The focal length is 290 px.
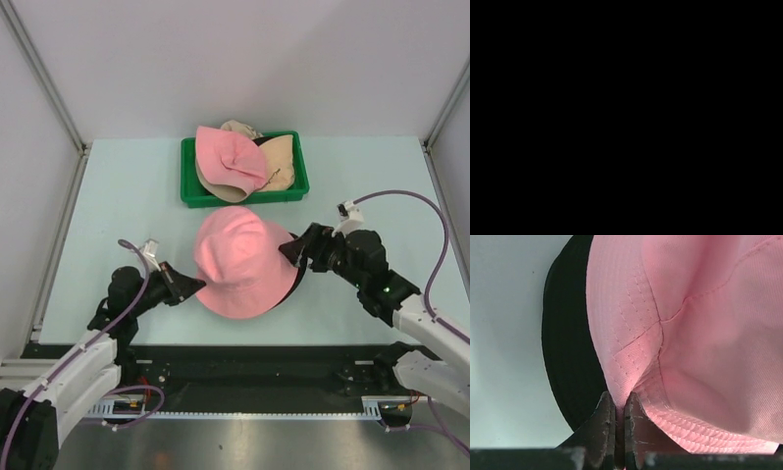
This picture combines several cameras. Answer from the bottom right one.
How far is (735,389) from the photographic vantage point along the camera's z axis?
0.164 m

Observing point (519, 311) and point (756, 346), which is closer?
point (756, 346)

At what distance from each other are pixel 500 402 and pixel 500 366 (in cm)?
2.4

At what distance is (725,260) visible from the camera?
0.156 m

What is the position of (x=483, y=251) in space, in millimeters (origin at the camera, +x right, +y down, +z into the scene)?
(-97, -68, 196)

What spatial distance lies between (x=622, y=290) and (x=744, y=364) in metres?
0.078

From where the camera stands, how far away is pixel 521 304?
0.707ft

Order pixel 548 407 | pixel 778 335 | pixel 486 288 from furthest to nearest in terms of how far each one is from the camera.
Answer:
pixel 548 407 > pixel 486 288 > pixel 778 335

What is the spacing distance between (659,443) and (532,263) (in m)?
0.194

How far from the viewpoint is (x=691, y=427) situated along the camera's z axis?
17.2 cm

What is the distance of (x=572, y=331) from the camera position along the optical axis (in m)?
0.203

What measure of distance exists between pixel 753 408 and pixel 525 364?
156 millimetres

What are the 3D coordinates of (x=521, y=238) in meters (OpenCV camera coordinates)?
(-0.080, -0.087, 0.222)

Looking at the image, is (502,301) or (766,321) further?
(502,301)

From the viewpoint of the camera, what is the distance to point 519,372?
20.6 cm

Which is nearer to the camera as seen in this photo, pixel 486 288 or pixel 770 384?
pixel 770 384

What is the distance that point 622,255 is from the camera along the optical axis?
14.4cm

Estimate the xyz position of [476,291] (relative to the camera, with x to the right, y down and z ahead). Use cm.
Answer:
(-9.8, -4.0, 18.8)

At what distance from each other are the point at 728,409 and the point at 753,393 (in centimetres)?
1.7

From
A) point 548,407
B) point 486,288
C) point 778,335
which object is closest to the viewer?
point 778,335

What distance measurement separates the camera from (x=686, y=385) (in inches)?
6.85

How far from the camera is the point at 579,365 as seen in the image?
8.01 inches

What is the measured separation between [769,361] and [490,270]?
0.609ft
